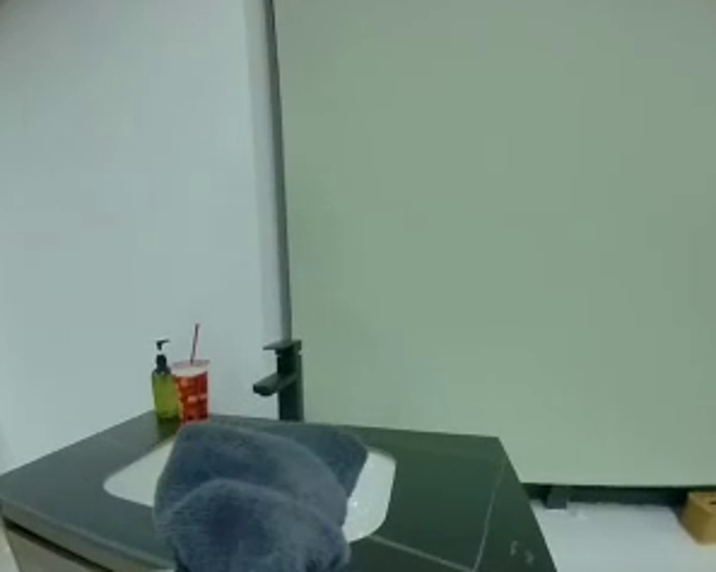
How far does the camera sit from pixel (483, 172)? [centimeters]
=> 87.4 cm.
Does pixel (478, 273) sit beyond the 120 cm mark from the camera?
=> Nope.
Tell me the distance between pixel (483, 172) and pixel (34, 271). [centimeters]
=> 138.2 cm.
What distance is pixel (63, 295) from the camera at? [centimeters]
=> 93.6 cm.
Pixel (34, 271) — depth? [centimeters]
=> 96.4 cm.
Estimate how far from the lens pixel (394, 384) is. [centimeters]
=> 87.7 cm.
